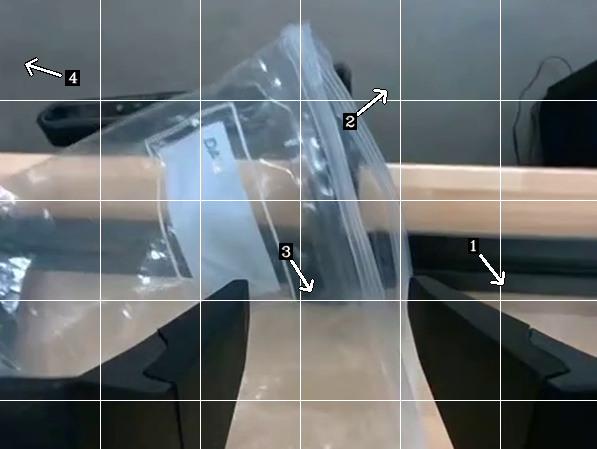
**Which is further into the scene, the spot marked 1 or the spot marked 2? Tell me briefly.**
The spot marked 2, I'd say.

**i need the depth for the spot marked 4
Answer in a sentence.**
The depth is 0.995m.

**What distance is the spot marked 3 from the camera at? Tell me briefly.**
0.166m or so.

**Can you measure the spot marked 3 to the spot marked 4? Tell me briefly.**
Estimated: 1.138m.

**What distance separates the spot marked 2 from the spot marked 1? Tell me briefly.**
Just about 0.779m.

